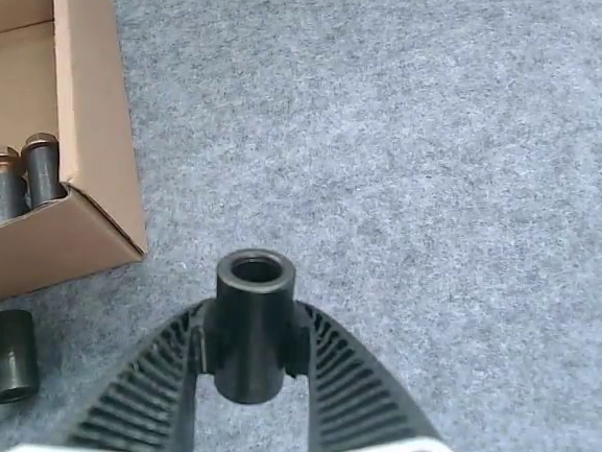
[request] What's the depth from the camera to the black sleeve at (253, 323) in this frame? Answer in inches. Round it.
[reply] ~4 in
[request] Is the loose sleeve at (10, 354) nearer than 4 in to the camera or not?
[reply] Nope
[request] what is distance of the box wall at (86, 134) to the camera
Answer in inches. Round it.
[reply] ~7 in
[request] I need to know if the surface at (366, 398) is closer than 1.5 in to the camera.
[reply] Nope
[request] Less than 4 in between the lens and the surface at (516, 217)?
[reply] Nope
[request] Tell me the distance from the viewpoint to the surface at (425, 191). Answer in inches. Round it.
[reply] ~9 in
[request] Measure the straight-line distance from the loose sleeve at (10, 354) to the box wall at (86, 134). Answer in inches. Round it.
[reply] ~4 in
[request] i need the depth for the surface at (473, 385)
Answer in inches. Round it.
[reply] ~7 in
